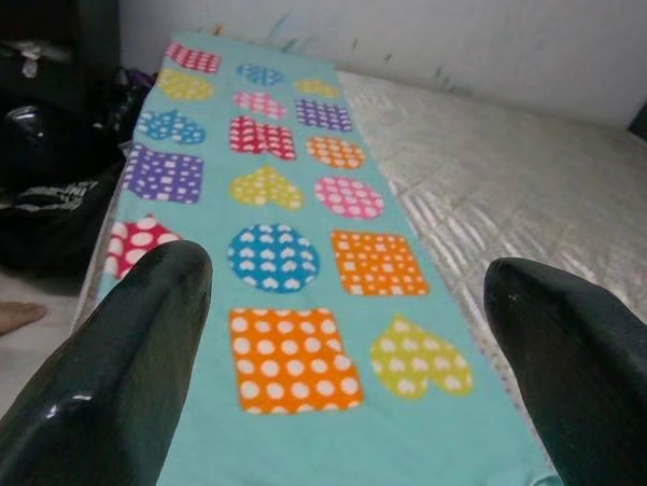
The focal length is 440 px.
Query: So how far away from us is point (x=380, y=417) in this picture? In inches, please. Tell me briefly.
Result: The depth is 18.7 inches.
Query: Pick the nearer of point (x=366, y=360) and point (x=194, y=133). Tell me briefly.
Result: Pretty sure it's point (x=366, y=360).
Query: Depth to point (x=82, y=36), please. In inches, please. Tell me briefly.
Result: Somewhere near 36.6 inches.
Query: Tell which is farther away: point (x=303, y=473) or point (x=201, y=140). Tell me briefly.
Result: I think point (x=201, y=140).
